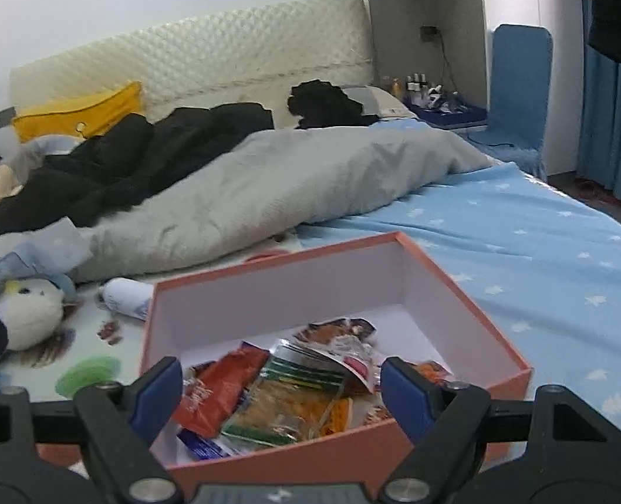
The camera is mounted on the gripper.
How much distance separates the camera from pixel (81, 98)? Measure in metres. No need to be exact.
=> Close to 1.75m.
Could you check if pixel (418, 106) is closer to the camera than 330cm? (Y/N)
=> Y.
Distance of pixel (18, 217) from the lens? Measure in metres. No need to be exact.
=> Its depth is about 0.86m.
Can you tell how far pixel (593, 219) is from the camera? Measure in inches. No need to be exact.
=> Around 31in.
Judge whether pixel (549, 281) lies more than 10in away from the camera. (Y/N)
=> Y.
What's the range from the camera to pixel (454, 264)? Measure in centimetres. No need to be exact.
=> Approximately 69cm.
